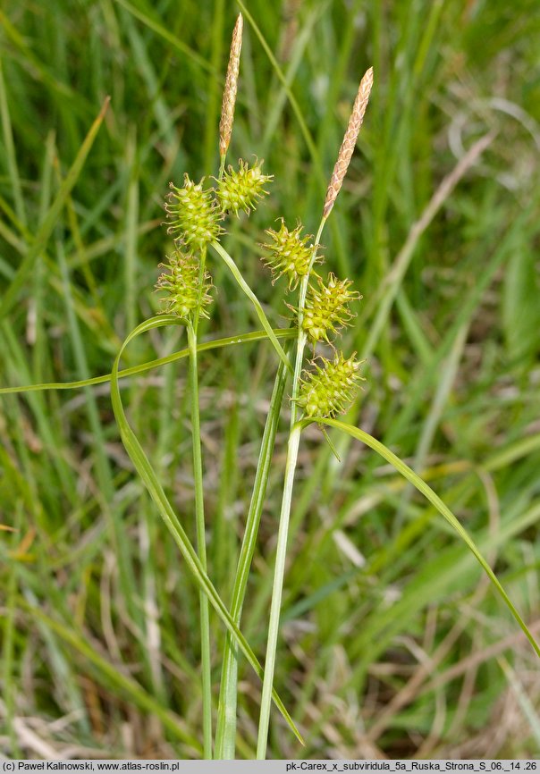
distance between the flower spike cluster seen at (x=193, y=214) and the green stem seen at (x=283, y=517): 4.7 centimetres
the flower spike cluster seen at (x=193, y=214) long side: 1.1 centimetres
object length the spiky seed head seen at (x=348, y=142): 2.2 centimetres
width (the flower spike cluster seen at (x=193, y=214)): 0.8 centimetres
